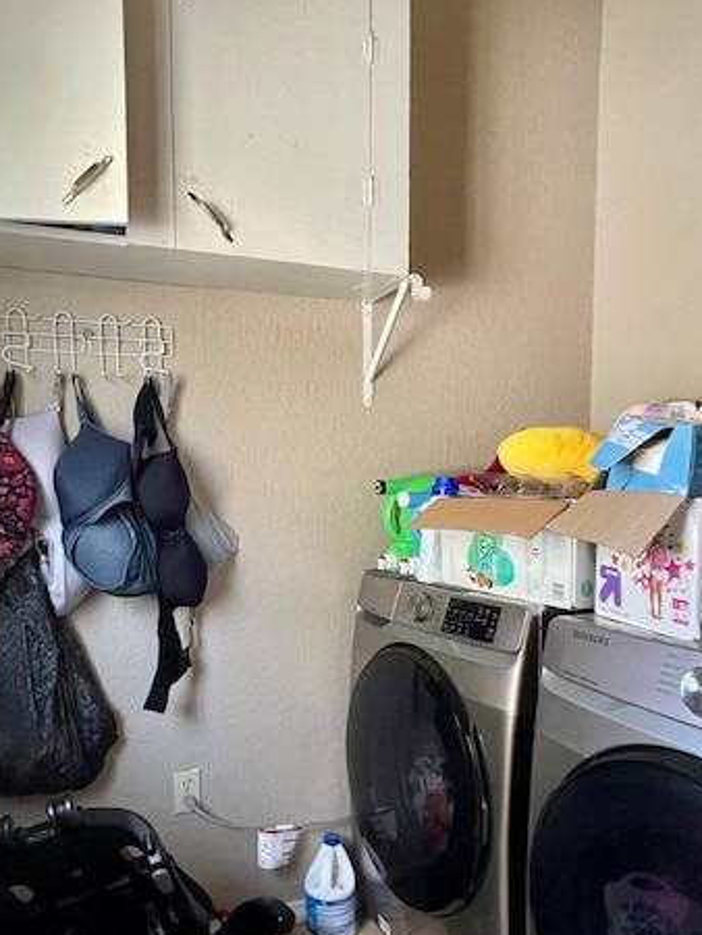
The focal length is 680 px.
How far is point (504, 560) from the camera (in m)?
1.190
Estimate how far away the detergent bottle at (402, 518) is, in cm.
157.0
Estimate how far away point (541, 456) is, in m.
1.343
